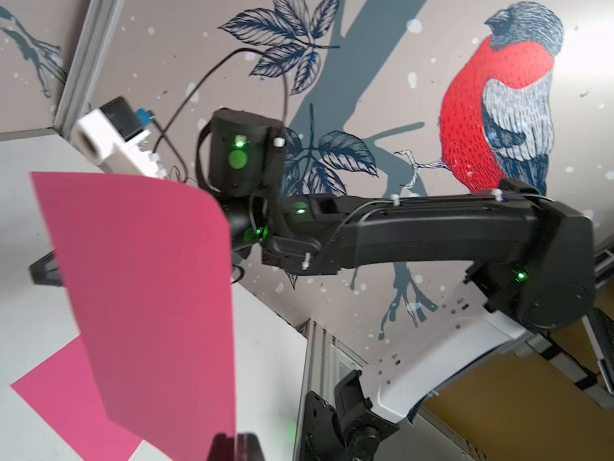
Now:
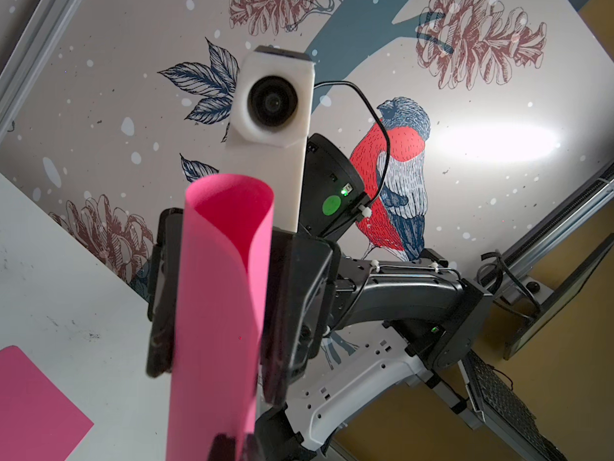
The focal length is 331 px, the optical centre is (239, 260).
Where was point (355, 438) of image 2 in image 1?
[448, 407]
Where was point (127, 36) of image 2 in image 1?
out of view
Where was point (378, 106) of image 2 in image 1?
[487, 20]
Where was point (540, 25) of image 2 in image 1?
out of view
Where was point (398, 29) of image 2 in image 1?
out of view
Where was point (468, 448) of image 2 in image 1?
[595, 428]
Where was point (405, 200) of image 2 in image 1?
[520, 138]
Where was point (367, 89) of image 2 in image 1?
[471, 1]
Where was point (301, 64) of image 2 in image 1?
moved
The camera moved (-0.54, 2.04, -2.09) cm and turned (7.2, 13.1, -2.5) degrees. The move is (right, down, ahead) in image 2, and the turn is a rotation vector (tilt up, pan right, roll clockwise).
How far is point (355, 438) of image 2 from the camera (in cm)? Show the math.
In image 1: (448, 407)
Lens distortion: small, but non-square pixels can throw off triangulation
Estimated depth ≈ 92.0 cm
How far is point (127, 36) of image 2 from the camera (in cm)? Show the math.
In image 1: out of view, so can't triangulate
Estimated depth ≈ 66.5 cm
